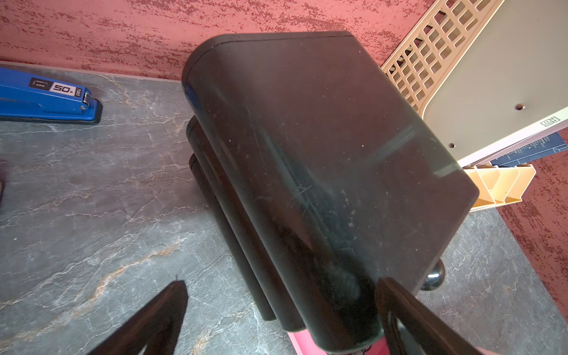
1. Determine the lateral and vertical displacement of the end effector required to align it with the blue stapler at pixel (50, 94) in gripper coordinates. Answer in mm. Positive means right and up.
(-258, 64)
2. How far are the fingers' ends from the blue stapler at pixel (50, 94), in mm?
318
